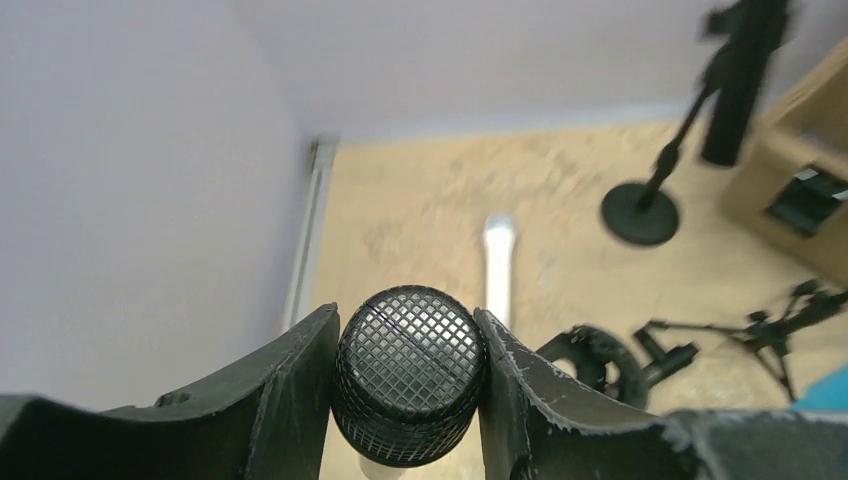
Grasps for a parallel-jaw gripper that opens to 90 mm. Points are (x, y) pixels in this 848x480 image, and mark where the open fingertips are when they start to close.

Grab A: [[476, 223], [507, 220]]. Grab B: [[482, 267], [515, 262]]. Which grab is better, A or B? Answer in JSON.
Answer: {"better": "B", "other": "slips"}

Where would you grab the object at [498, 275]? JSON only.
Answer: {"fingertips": [[481, 267], [517, 267]]}

